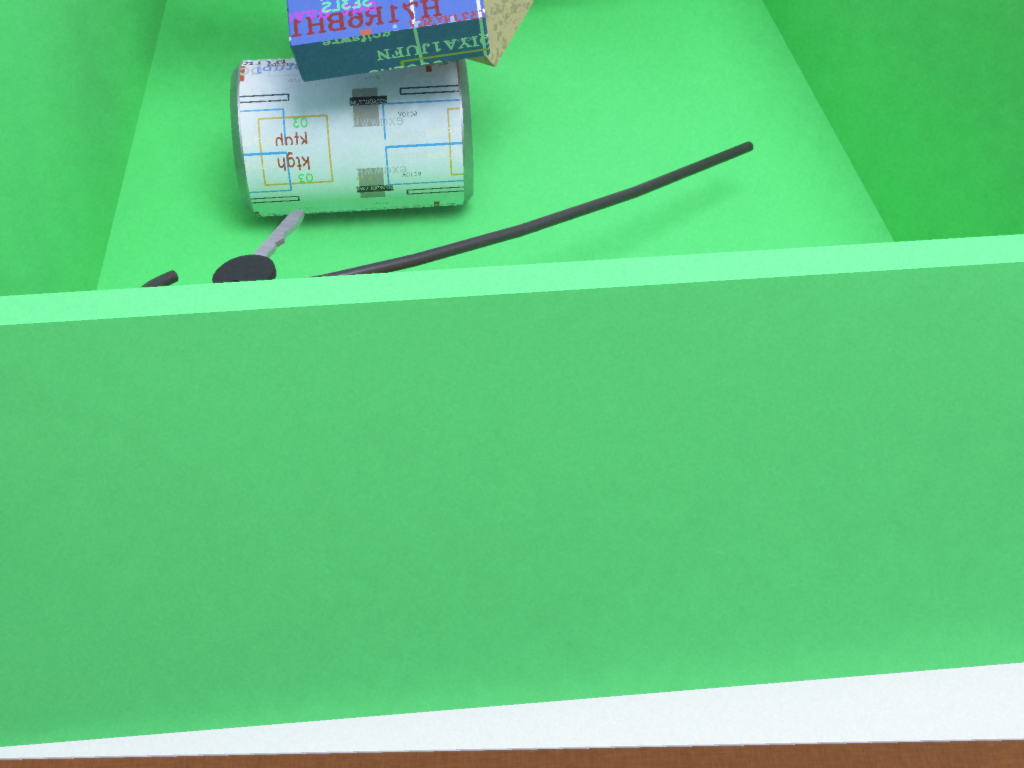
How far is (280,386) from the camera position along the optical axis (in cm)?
33.6

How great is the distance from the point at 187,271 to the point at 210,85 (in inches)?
7.16

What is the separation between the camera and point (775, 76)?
75.5 cm

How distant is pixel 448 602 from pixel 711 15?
1.743 feet

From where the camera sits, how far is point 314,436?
13.72 inches

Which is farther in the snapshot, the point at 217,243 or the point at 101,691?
the point at 217,243

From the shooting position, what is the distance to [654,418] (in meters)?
0.36

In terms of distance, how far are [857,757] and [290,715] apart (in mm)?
861

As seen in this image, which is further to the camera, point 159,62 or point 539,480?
point 159,62

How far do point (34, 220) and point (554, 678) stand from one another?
271 millimetres

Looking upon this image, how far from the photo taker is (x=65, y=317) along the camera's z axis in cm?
31.8

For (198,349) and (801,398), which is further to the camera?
(801,398)

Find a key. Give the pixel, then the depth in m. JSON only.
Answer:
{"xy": [260, 258], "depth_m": 0.509}

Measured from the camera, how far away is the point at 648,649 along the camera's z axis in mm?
422

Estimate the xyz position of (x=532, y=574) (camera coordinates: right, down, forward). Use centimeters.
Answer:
(0.6, 5.7, 39.3)

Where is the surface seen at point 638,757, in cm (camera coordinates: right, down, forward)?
(11.3, 33.2, 116.8)

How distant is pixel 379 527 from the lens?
37.4 cm

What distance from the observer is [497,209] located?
65.3 cm
